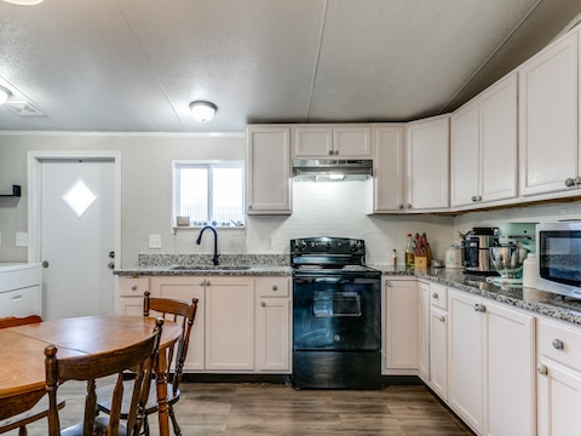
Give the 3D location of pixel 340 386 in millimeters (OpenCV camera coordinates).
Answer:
(399, 1365, 2803)

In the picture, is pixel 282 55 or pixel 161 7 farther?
pixel 282 55

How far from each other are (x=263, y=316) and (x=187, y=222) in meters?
1.32

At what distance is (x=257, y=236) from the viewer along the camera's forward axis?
3538 millimetres

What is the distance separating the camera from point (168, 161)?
3610 mm

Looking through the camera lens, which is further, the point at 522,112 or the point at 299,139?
the point at 299,139

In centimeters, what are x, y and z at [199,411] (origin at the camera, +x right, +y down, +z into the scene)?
(-65, 137, 240)

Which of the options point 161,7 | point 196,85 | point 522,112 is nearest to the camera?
point 161,7

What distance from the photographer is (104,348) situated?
1.35 metres

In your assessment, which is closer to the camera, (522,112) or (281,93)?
(522,112)

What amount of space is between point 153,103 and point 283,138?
3.82 feet

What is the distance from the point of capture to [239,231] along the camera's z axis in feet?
11.7

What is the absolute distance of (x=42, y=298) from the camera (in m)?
3.49

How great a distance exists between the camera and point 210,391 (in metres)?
2.73

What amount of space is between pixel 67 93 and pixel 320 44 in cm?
201

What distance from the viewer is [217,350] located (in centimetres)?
288

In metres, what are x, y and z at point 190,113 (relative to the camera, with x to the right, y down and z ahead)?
(-0.89, -0.92, 3.11)

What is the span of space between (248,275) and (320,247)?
2.87 feet

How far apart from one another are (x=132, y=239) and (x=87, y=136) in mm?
1163

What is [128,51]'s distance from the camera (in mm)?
2146

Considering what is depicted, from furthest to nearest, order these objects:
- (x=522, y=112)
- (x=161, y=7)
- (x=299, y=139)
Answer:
(x=299, y=139), (x=522, y=112), (x=161, y=7)

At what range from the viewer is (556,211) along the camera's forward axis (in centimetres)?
225

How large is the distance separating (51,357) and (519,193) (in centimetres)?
244
